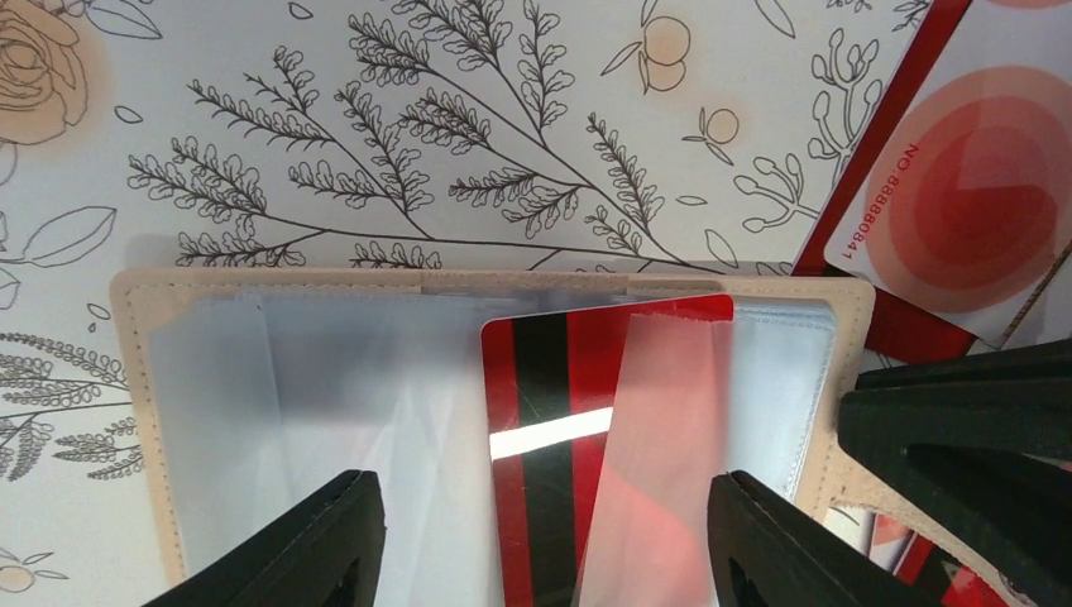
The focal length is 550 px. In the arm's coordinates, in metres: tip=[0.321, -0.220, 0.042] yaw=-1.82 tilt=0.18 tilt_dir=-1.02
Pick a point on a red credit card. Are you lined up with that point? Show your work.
Red credit card: at (553, 353)
Going straight down, the gripper lands at: (533, 425)
Offset right in the image: about 0.005 m
Offset up in the image: about 0.017 m
Image right, in the arm's axes = (cos(yaw), sin(yaw)) = (cos(-1.82), sin(-1.82)) = (-0.247, -0.969)
Image up, in the arm's axes = (-sin(yaw), cos(yaw)) = (0.969, -0.247)
Move = offset right * image right + offset up * image up = 0.005 * (-0.247, -0.969) + 0.017 * (0.969, -0.247) = (0.015, -0.009) m
Target = tip + move = (0.321, -0.220) + (0.015, -0.009) = (0.336, -0.229) m
Distance to move = sqrt(0.015^2 + (-0.009)^2) = 0.017 m
Lined up (within 0.02 m)? 0.017 < 0.02, so yes
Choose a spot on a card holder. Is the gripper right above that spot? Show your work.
Card holder: at (302, 367)
Going straight down, the gripper lands at: (533, 425)
Offset right in the image: about -0.049 m
Offset up in the image: about 0.013 m
Image right, in the arm's axes = (cos(yaw), sin(yaw)) = (cos(-1.82), sin(-1.82)) = (-0.247, -0.969)
Image up, in the arm's axes = (-sin(yaw), cos(yaw)) = (0.969, -0.247)
Move = offset right * image right + offset up * image up = -0.049 * (-0.247, -0.969) + 0.013 * (0.969, -0.247) = (0.025, 0.044) m
Target = tip + move = (0.321, -0.220) + (0.025, 0.044) = (0.346, -0.176) m
Distance to move = sqrt(0.025^2 + 0.044^2) = 0.051 m
Lined up (within 0.02 m)? 0.051 >= 0.02, so no
